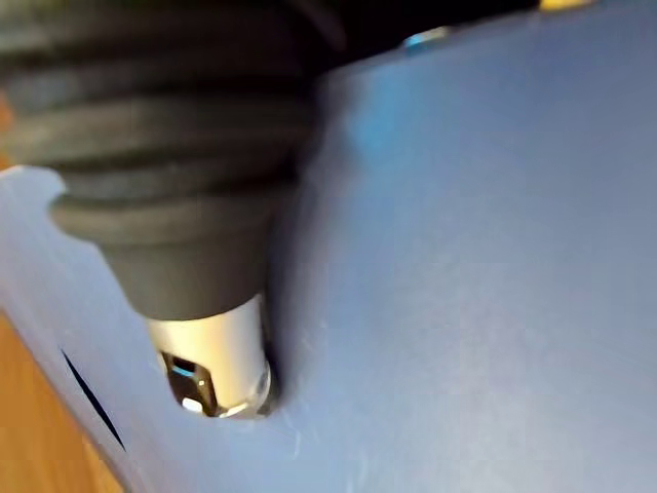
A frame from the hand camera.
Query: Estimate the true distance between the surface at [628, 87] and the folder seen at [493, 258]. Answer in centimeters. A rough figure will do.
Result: 4 centimeters.
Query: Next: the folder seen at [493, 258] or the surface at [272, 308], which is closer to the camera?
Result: The folder seen at [493, 258].
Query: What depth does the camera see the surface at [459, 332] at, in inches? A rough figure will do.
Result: 3 inches.
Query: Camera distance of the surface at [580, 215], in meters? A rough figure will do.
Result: 0.06 meters.
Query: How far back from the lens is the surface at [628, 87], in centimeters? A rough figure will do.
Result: 5 centimeters.
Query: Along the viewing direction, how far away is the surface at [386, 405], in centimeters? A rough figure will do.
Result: 10 centimeters.
